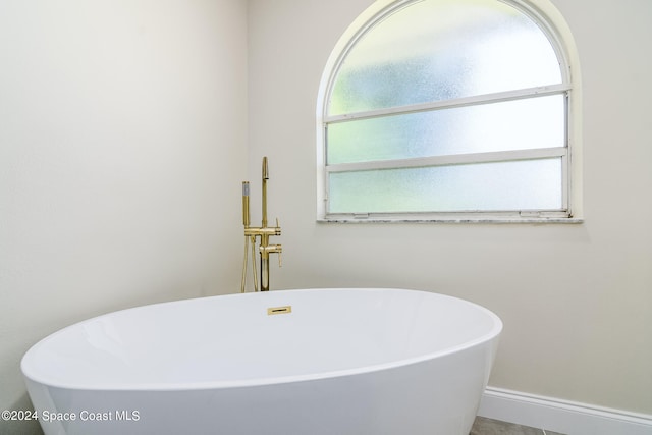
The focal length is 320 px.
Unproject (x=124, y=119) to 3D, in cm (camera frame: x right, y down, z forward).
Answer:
(-80, -39, 130)

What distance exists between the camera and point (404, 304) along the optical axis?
53.4 inches

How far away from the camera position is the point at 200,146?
166cm

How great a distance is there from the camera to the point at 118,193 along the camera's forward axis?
4.18ft

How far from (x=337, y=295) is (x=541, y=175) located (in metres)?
1.05

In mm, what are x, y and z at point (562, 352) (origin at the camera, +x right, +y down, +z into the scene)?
(947, 542, 1298)

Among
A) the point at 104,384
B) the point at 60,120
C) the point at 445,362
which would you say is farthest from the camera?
the point at 60,120

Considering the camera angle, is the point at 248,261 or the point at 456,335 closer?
the point at 456,335

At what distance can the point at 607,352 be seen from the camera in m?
1.24

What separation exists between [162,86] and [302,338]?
127 cm

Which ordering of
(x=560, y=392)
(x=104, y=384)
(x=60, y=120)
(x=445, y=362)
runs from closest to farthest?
1. (x=104, y=384)
2. (x=445, y=362)
3. (x=60, y=120)
4. (x=560, y=392)

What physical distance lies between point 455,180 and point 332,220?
65cm

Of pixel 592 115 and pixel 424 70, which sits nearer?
pixel 592 115

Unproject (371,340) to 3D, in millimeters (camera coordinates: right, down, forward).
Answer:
(188, 510, 1344)

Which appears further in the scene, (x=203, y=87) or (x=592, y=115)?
(x=203, y=87)

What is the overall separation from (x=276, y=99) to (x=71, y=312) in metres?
1.40

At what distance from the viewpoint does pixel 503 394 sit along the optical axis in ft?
4.50

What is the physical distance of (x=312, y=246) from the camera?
1778 mm

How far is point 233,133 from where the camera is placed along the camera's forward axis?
6.15ft

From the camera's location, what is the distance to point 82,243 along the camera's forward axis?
1.15 meters

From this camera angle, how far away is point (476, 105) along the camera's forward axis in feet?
5.11

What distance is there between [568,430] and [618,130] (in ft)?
3.82

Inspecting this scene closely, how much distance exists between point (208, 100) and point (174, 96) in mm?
216
